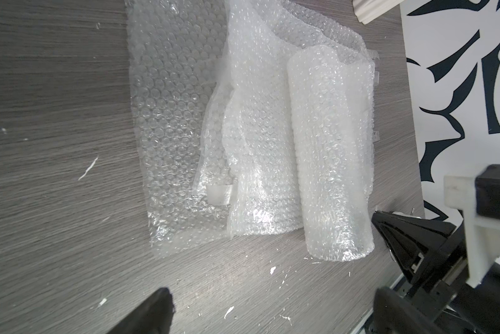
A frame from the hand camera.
Fingertips: closer than 40 centimetres to the rolled tube at (330, 156)?
Yes.
